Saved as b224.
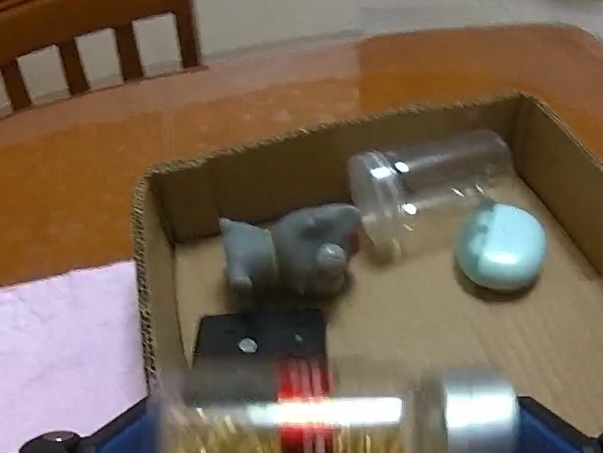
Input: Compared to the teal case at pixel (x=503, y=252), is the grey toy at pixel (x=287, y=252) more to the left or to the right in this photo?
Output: left
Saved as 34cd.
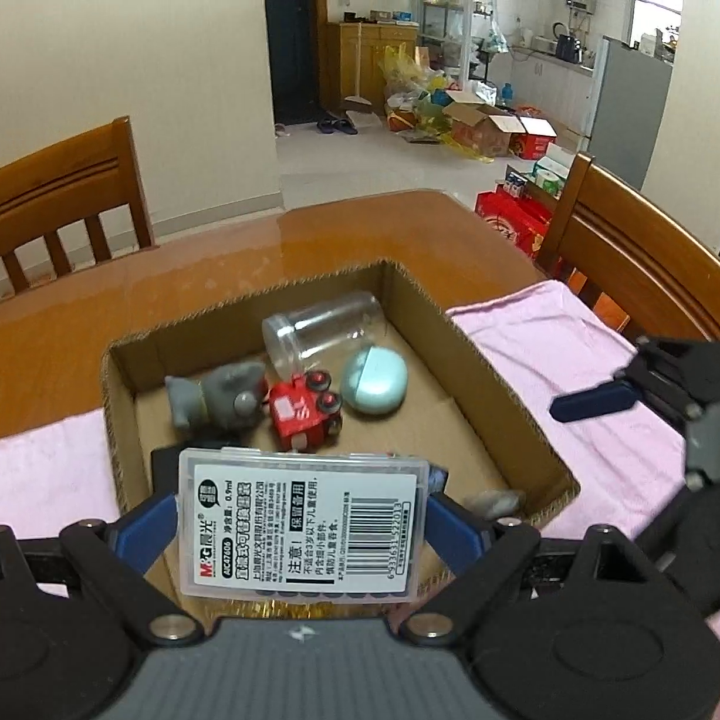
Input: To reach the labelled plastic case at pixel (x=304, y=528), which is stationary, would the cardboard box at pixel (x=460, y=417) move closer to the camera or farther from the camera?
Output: closer
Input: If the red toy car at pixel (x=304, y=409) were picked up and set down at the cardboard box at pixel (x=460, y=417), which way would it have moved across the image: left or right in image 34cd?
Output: right
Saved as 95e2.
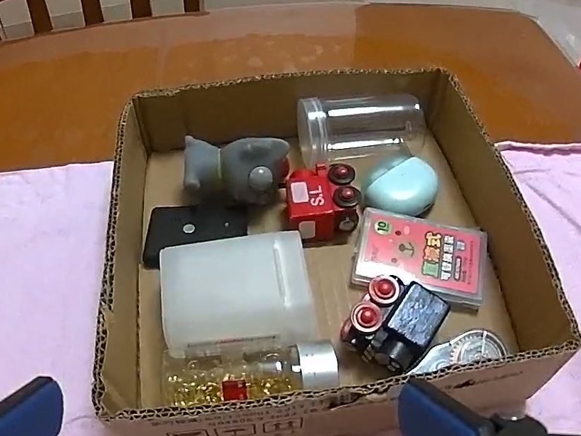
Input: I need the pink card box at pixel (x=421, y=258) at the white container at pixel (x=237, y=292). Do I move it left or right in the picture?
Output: left
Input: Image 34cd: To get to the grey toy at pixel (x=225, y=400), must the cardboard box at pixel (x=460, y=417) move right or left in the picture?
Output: left
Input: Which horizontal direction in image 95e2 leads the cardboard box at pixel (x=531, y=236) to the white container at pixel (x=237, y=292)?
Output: left
